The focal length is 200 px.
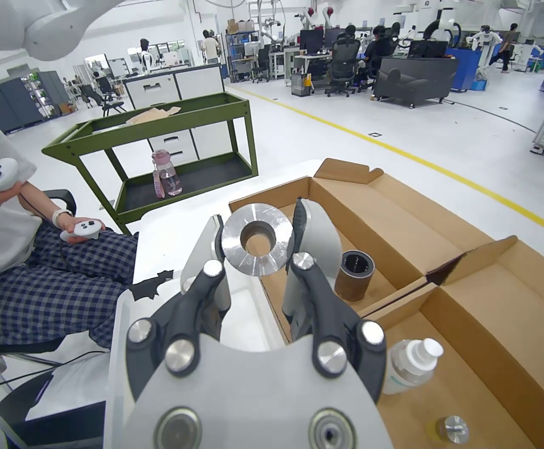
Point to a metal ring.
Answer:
(237, 261)

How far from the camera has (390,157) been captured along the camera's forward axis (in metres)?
1.875

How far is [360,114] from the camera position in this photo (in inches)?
116.07

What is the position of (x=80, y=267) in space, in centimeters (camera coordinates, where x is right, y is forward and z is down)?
(-52.7, 56.4, 14.5)

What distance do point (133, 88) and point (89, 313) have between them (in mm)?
1597

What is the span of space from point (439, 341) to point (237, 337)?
0.295m

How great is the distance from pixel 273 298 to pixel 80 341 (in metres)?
0.694

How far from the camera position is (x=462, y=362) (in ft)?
0.787

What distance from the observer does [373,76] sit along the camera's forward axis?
12.335 feet

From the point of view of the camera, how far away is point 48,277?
492 mm

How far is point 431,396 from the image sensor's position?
0.223 meters

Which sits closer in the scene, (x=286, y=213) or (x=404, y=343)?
(x=404, y=343)

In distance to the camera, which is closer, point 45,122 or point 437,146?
point 437,146

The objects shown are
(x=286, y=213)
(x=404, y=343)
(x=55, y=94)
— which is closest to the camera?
(x=404, y=343)

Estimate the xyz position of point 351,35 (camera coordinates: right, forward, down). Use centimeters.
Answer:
(159.8, 346.0, -330.0)

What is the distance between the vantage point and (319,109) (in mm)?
3298

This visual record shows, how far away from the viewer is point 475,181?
1.483 m

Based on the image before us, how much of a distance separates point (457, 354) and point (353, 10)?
289.77 inches
